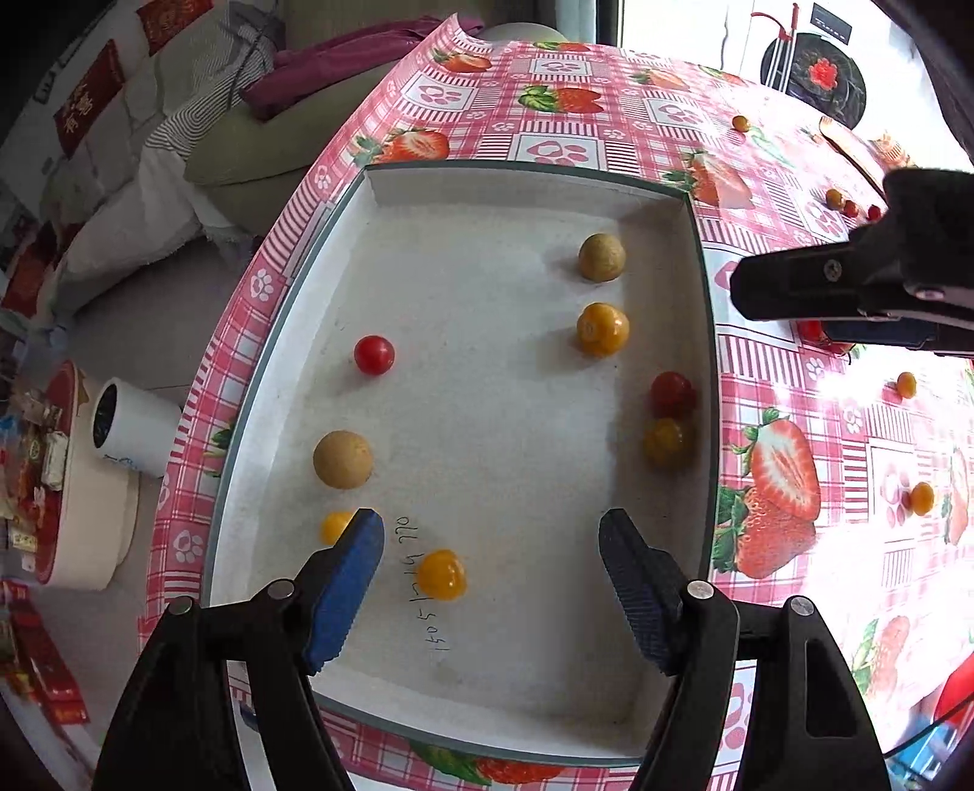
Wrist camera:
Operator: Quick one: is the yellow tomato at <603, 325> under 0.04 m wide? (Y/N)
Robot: Y.
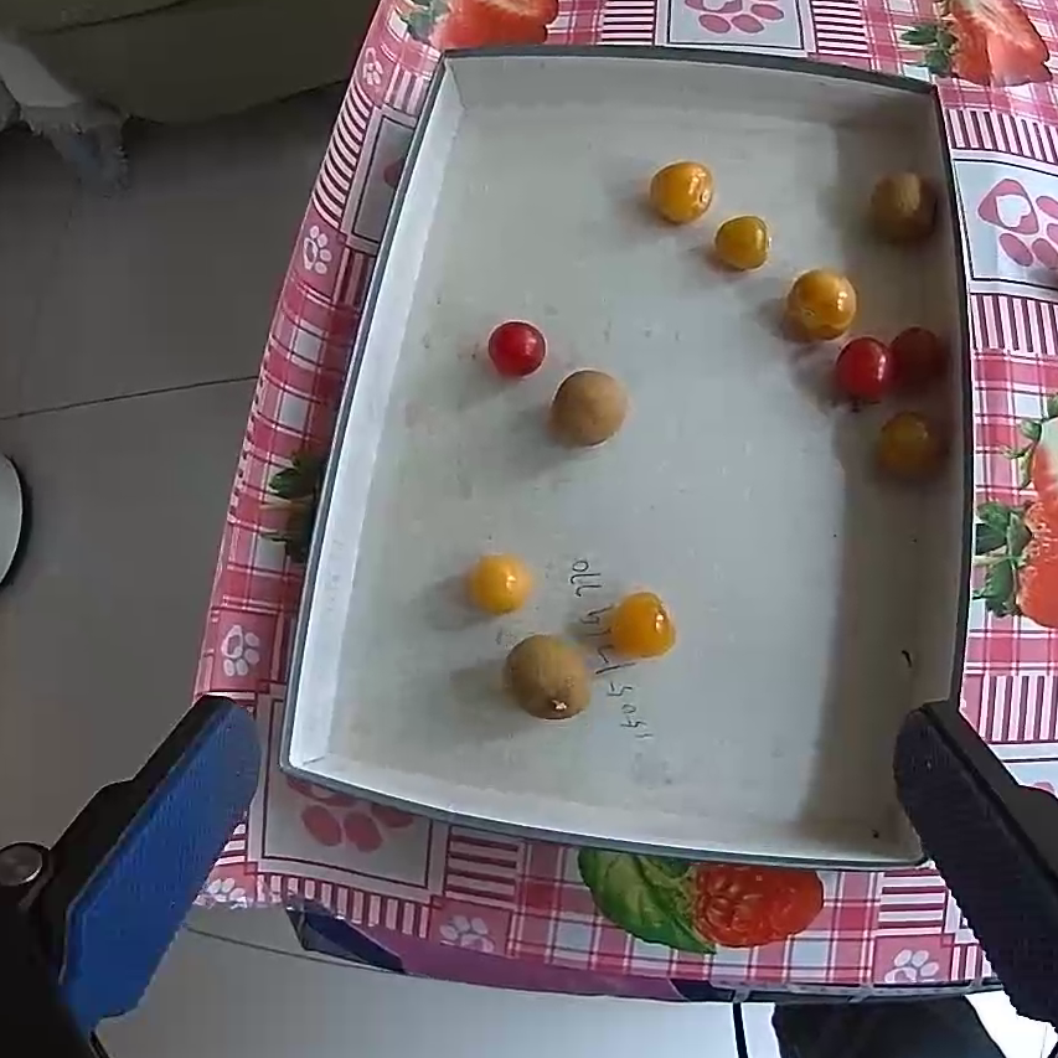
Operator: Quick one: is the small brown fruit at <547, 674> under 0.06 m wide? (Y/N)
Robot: Y.
